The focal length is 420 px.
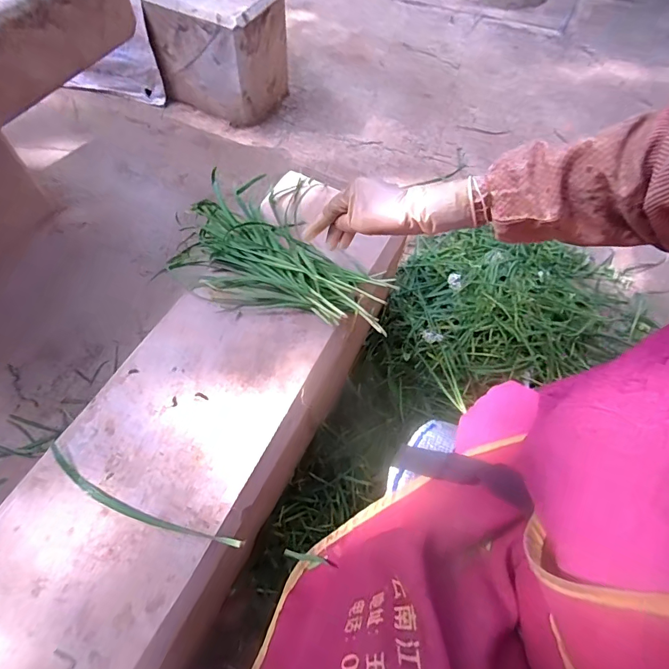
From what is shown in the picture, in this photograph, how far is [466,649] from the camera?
0.316 meters

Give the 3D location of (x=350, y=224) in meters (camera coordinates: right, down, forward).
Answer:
(0.017, -0.121, 0.453)

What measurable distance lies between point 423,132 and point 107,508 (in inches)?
53.25

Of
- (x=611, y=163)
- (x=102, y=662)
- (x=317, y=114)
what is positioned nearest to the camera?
(x=611, y=163)

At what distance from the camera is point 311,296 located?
1.941 ft

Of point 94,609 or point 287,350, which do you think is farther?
point 287,350

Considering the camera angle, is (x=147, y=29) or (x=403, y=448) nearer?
(x=403, y=448)

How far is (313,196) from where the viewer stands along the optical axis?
28.58 inches

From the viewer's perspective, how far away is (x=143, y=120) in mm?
1307

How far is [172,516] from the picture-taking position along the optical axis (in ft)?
1.571

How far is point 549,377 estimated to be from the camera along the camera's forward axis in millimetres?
839

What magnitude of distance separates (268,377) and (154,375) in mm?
153

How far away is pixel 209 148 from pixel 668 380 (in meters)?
1.280

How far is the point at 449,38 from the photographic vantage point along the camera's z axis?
5.755ft

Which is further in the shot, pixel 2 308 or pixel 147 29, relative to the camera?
pixel 147 29

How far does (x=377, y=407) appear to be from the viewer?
82.4 centimetres

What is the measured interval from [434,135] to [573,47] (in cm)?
101.8

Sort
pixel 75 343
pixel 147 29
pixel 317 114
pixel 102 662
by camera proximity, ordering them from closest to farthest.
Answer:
pixel 102 662 → pixel 75 343 → pixel 147 29 → pixel 317 114

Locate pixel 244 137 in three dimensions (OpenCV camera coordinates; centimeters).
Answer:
(-28.2, -61.8, 126.2)

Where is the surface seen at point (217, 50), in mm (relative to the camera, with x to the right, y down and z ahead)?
(-328, -794, 1112)

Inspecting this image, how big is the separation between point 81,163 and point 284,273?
0.986m

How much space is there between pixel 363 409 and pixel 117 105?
129.6cm

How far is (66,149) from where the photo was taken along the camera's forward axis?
116.5cm
